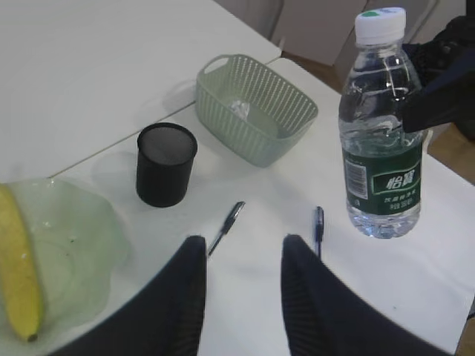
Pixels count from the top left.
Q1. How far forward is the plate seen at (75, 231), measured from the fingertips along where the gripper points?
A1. approximately 32 cm

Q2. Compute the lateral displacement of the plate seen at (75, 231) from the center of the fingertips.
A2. left 22 cm

